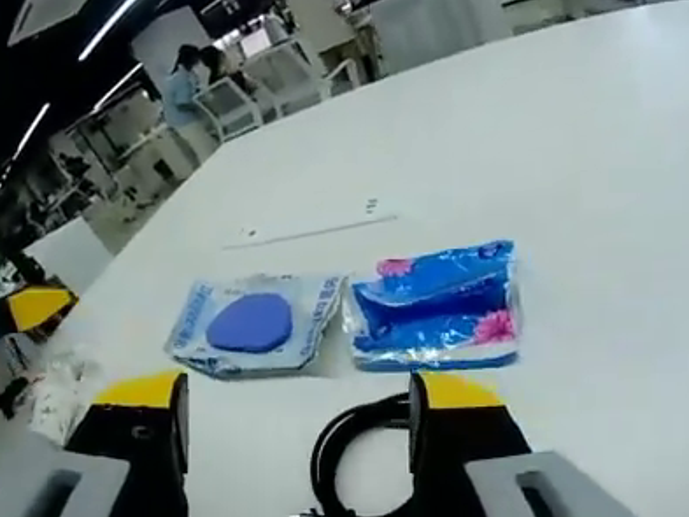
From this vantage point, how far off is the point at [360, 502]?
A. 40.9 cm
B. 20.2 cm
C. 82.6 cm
B
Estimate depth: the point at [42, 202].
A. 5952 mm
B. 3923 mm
B
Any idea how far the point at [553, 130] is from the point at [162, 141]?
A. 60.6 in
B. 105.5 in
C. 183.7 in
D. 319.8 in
C
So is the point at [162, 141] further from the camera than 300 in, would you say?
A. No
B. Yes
A
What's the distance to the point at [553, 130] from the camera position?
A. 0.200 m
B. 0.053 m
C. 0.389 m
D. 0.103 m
C
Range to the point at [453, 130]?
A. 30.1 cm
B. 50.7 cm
B
